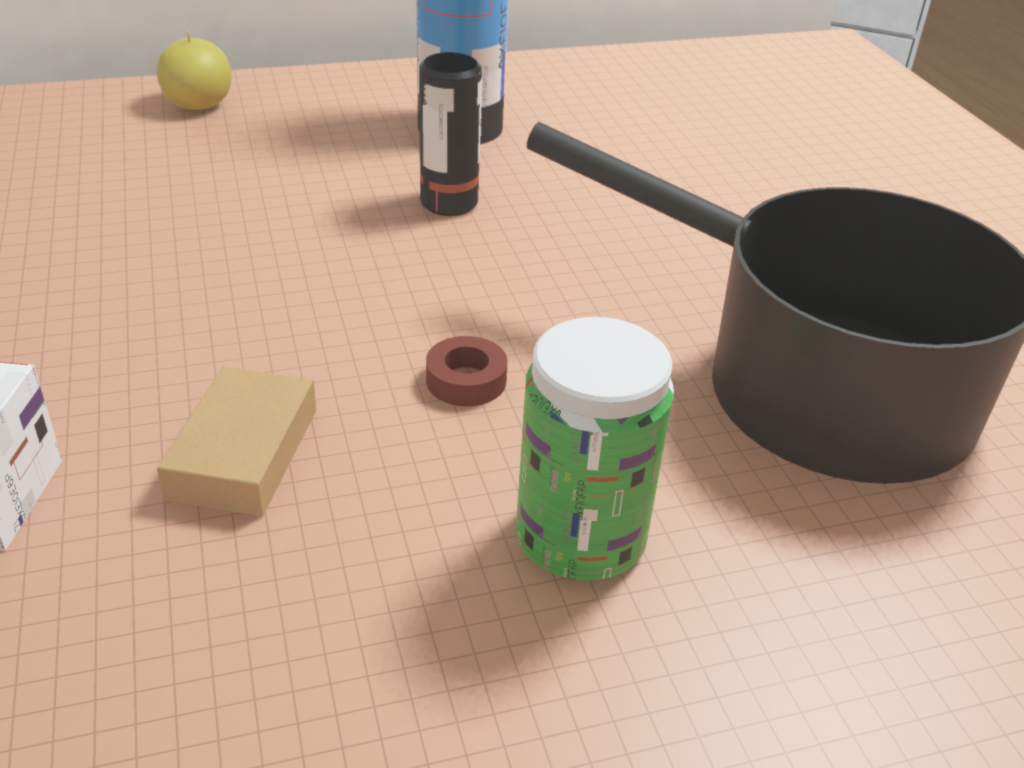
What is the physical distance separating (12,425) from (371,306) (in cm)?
29.8

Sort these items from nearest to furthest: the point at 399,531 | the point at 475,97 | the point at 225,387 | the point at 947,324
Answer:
the point at 399,531
the point at 225,387
the point at 947,324
the point at 475,97

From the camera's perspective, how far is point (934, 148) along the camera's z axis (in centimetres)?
112.0

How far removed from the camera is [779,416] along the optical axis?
713mm

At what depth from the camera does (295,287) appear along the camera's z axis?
0.865m

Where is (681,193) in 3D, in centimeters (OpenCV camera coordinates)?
(12.0, -13.5, 76.0)

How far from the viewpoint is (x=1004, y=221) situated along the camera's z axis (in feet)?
3.292

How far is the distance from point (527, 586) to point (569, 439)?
113 mm

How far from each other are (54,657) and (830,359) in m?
0.480

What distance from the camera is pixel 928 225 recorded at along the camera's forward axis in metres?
0.791

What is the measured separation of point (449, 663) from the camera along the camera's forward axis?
586 mm

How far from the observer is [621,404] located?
0.550m

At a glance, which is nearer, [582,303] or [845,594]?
[845,594]

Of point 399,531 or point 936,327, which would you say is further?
point 936,327

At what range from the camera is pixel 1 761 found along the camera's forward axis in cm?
52.8

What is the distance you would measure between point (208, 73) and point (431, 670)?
724mm

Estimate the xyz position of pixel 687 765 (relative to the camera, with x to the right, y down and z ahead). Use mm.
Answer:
(89, 193, 544)

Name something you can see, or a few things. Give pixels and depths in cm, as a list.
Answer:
- jar [592,446]: 56.4 cm
- box [238,441]: 67.6 cm
